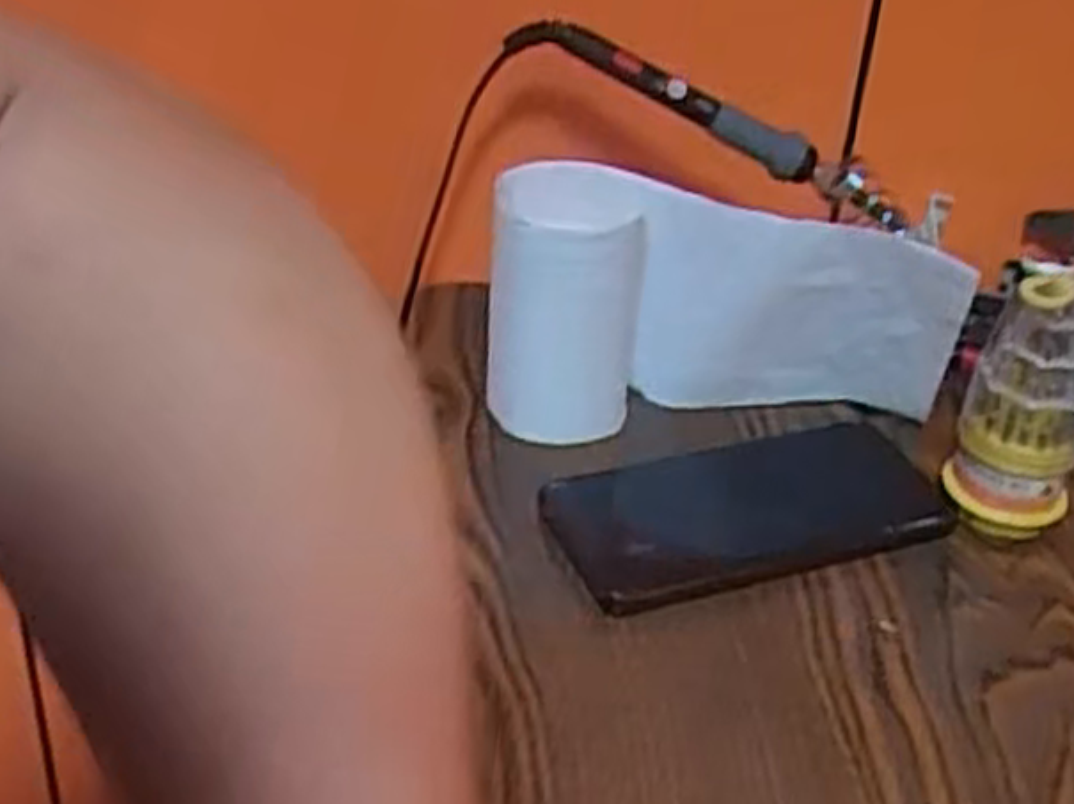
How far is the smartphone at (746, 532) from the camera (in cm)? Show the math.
Edge pixels: (562, 553), (927, 477)
Actual size parallel to the image plane ≈ 15.3 cm
Apparent size = √((927 − 562)² + (553 − 477)²) = 373 px
Focal length ≈ 1400 px
Distance = focal length × actual size / apparent size = 1400 × 15.3 / 373 = 57.4 cm
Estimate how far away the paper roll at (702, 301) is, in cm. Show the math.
Edge pixels: (489, 298), (969, 311)
Actual size parallel to the image plane ≈ 20.6 cm
Apparent size = √((969 − 489)² + (311 − 298)²) = 480 px
Distance = focal length × actual size / apparent size = 1400 × 20.6 / 480 = 60.1 cm
